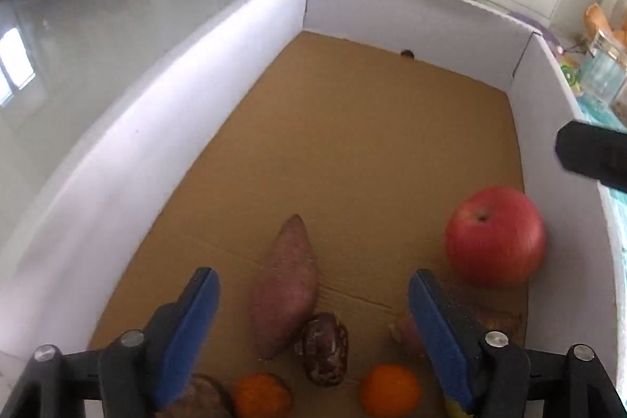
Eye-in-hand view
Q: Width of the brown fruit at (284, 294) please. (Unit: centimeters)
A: 3.4 cm
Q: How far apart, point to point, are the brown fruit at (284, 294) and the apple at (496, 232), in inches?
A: roughly 4.9 in
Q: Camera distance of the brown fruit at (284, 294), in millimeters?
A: 166 mm, roughly.
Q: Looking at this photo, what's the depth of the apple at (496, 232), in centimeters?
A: Maybe 16.7 cm.
